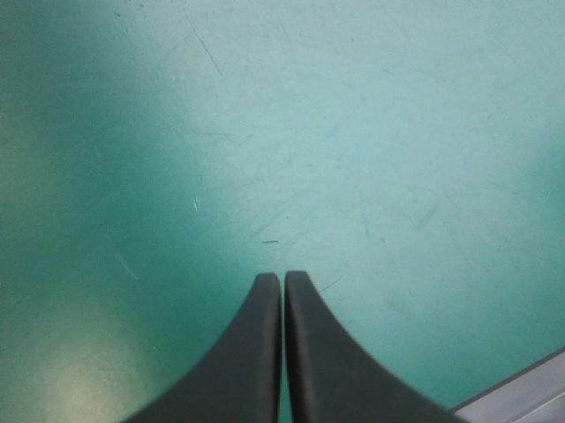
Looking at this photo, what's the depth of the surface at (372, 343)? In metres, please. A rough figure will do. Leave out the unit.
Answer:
0.25
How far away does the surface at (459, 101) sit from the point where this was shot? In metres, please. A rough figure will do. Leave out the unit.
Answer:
0.29
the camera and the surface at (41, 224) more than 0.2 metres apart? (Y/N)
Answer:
Y
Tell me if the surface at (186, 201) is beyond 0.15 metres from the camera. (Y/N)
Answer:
Y
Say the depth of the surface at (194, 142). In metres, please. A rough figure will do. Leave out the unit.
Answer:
0.28
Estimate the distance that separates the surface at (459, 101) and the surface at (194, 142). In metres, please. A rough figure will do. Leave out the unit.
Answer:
0.17
